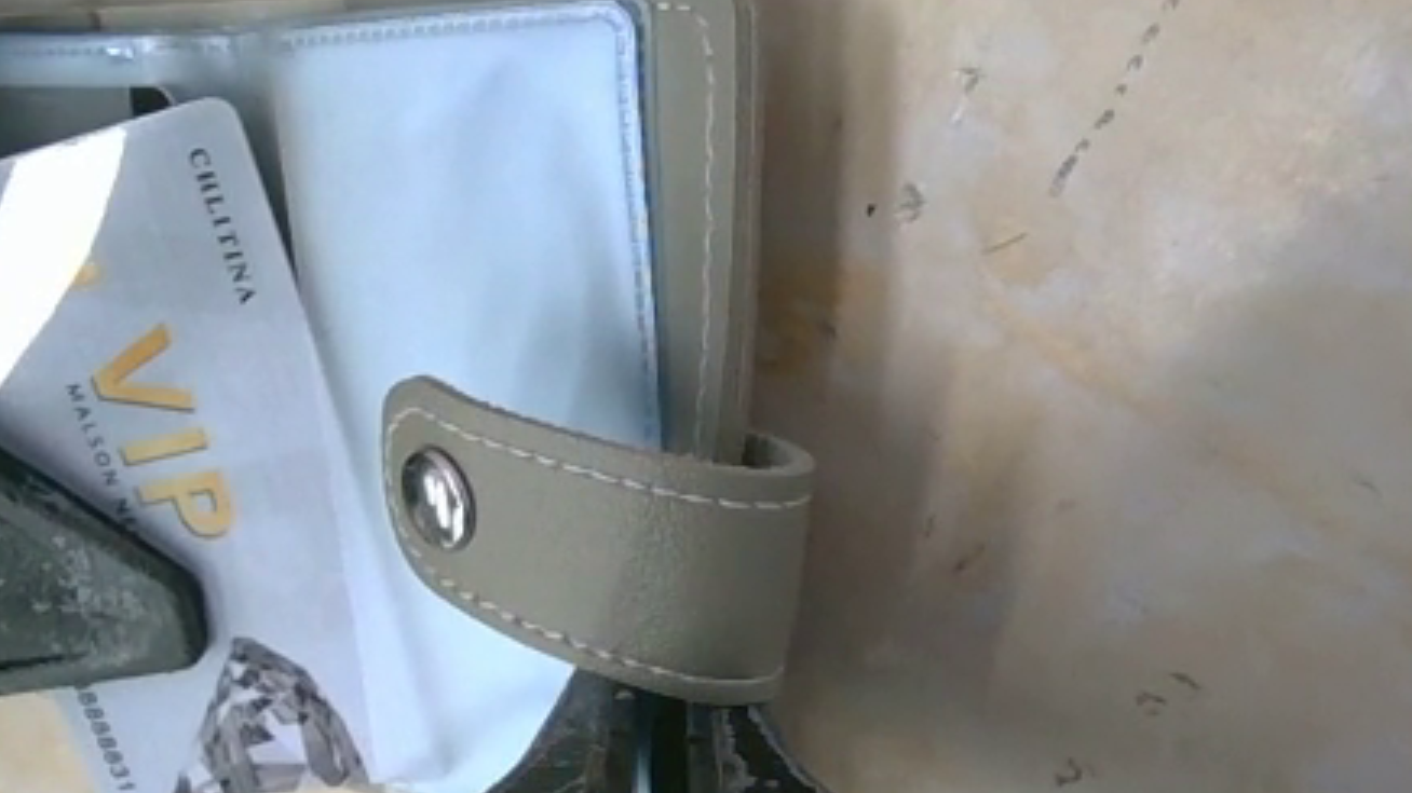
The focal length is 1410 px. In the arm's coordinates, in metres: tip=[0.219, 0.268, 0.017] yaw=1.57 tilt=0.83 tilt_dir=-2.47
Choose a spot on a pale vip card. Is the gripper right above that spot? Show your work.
Pale vip card: pixel (147, 393)
Going straight down, the gripper lands at: (704, 657)
Gap right in the picture ~ -0.069 m
Gap up in the picture ~ 0.025 m
Picture right, in the arm's axes = (cos(yaw), sin(yaw)) = (cos(1.57), sin(1.57)) = (0.001, 1.000)
Picture up, in the arm's axes = (-sin(yaw), cos(yaw)) = (-1.000, 0.001)
Move = gap right * picture right + gap up * picture up = -0.069 * (0.001, 1.000) + 0.025 * (-1.000, 0.001) = (-0.025, -0.069) m
New position = tip + move = (0.219, 0.268) + (-0.025, -0.069) = (0.194, 0.199) m
Length of the move = sqrt((-0.025)**2 + (-0.069)**2) = 0.073 m
Lined up (within 0.02 m)? 0.073 >= 0.02, so no
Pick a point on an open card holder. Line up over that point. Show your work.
Open card holder: pixel (503, 182)
Going straight down, the gripper lands at: (704, 657)
Gap right in the picture ~ -0.015 m
Gap up in the picture ~ 0.051 m
Picture right, in the arm's axes = (cos(yaw), sin(yaw)) = (cos(1.57), sin(1.57)) = (0.001, 1.000)
Picture up, in the arm's axes = (-sin(yaw), cos(yaw)) = (-1.000, 0.001)
Move = gap right * picture right + gap up * picture up = -0.015 * (0.001, 1.000) + 0.051 * (-1.000, 0.001) = (-0.051, -0.015) m
New position = tip + move = (0.219, 0.268) + (-0.051, -0.015) = (0.168, 0.253) m
Length of the move = sqrt((-0.051)**2 + (-0.015)**2) = 0.053 m
Lined up to begin with (within 0.02 m)? 0.053 >= 0.02, so no
